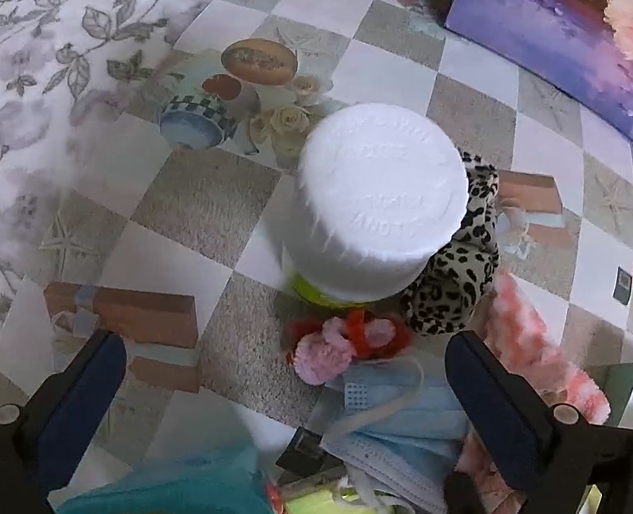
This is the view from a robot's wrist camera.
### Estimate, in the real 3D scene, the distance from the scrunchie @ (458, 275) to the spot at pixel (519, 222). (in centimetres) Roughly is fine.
about 10 cm

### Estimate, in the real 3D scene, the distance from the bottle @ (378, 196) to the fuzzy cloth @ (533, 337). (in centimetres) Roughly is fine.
about 14 cm

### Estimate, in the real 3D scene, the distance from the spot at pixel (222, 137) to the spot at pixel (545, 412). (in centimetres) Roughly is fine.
about 21 cm

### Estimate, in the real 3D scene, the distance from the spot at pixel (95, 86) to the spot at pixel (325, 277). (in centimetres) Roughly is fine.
about 22 cm

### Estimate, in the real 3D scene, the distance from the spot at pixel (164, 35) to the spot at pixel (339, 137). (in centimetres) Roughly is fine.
about 22 cm

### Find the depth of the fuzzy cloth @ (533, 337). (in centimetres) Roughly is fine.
about 18 cm

